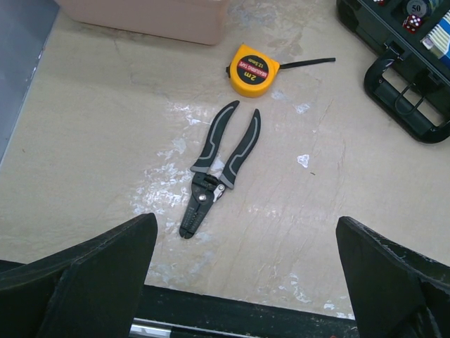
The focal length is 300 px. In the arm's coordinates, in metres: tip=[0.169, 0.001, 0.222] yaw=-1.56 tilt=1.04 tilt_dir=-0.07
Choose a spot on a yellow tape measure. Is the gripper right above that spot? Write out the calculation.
Yellow tape measure: at (252, 70)
Where the gripper would land: (228, 227)
Error right in the image ≈ 0.023 m
Error up in the image ≈ 0.192 m
Image right, in the arm's axes = (cos(yaw), sin(yaw)) = (cos(-1.56), sin(-1.56)) = (0.011, -1.000)
Image up, in the arm's axes = (-sin(yaw), cos(yaw)) = (1.000, 0.011)
Move = error right * image right + error up * image up = 0.023 * (0.011, -1.000) + 0.192 * (1.000, 0.011) = (0.192, -0.021) m
New position = tip + move = (0.169, 0.001) + (0.192, -0.021) = (0.361, -0.020) m
Distance to move = sqrt(0.192^2 + (-0.021)^2) = 0.193 m
Lined up (within 0.02 m)? 0.193 >= 0.02, so no
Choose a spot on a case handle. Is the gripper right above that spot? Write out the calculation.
Case handle: at (429, 133)
Where the gripper would land: (228, 227)
Error right in the image ≈ 0.261 m
Error up in the image ≈ 0.124 m
Image right, in the arm's axes = (cos(yaw), sin(yaw)) = (cos(-1.56), sin(-1.56)) = (0.011, -1.000)
Image up, in the arm's axes = (-sin(yaw), cos(yaw)) = (1.000, 0.011)
Move = error right * image right + error up * image up = 0.261 * (0.011, -1.000) + 0.124 * (1.000, 0.011) = (0.127, -0.260) m
New position = tip + move = (0.169, 0.001) + (0.127, -0.260) = (0.296, -0.259) m
Distance to move = sqrt(0.127^2 + (-0.260)^2) = 0.289 m
Lined up (within 0.02 m)? 0.289 >= 0.02, so no
